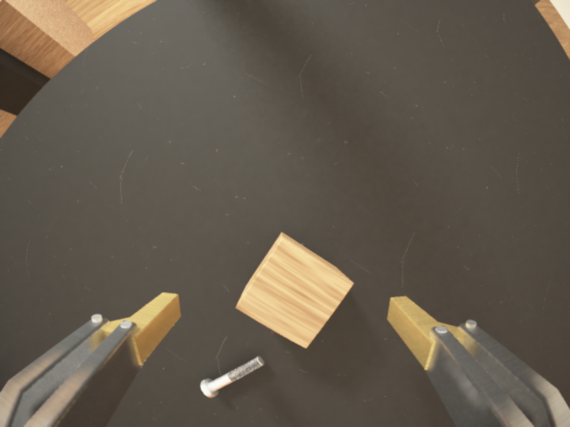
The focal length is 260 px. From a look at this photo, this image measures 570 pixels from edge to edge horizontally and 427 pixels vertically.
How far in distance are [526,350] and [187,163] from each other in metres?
0.394

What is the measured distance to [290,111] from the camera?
0.171 metres

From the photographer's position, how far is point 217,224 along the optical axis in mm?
169

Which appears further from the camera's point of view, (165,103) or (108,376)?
(165,103)

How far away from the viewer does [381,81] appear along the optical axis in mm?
173

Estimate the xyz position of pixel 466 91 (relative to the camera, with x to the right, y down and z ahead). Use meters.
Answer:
(0.163, -0.110, 0.175)

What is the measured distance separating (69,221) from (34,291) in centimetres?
9.8

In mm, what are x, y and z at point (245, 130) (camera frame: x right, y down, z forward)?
(-27, -57, 170)

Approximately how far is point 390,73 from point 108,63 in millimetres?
244

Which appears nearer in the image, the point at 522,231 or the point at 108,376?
the point at 108,376

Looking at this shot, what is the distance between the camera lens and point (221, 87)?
0.558 ft

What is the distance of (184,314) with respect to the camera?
0.168 meters

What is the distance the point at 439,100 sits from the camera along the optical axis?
0.570ft

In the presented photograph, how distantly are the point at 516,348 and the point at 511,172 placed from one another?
189 millimetres

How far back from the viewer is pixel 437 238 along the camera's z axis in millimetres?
172

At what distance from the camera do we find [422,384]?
171 millimetres
